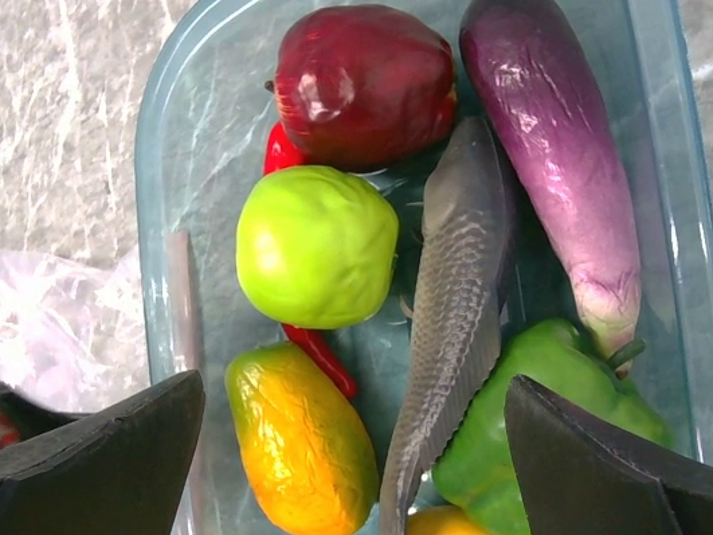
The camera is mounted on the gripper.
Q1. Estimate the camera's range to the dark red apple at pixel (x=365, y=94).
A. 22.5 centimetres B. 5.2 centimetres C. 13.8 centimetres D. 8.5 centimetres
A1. A

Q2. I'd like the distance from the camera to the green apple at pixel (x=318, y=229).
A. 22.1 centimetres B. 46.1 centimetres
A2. A

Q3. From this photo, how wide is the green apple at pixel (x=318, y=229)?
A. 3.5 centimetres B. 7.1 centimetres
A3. B

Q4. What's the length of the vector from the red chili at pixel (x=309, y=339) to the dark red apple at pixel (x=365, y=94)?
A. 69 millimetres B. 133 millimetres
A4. B

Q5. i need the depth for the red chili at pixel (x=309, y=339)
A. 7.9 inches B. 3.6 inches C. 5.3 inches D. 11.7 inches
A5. D

